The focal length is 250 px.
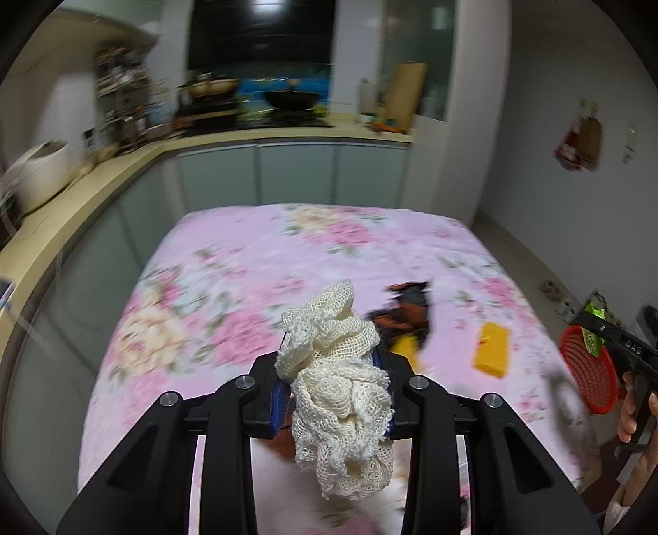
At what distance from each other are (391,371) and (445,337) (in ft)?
0.841

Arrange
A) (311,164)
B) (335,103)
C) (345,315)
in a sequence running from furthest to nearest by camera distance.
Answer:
1. (335,103)
2. (311,164)
3. (345,315)

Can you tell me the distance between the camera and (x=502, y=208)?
199.7 cm

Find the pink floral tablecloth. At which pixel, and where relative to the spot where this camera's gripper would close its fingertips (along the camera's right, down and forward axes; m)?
(230, 268), offset (-0.148, -0.043, 0.236)

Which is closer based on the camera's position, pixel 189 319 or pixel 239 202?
pixel 189 319

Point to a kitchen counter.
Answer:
(103,173)

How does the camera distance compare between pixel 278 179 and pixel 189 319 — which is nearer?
pixel 189 319

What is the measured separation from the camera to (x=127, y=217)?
0.601 metres

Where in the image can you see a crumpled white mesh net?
(337, 387)

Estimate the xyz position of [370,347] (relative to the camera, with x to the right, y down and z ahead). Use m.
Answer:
(0.016, 0.029, 0.094)

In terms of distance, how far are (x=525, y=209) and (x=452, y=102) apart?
159.2 centimetres

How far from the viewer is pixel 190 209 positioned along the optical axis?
1.056 m

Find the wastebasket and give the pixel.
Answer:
(588, 371)

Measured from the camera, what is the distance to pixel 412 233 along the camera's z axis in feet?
1.606

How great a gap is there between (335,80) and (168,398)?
1.755 m

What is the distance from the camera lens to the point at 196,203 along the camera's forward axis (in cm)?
104.9

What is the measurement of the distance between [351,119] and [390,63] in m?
0.475

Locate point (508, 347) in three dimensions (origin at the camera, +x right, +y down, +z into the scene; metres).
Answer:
(0.255, 0.105, 0.281)

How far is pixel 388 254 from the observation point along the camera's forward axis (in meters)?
0.429

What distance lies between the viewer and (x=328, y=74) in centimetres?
123.7

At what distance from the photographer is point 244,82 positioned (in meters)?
1.146
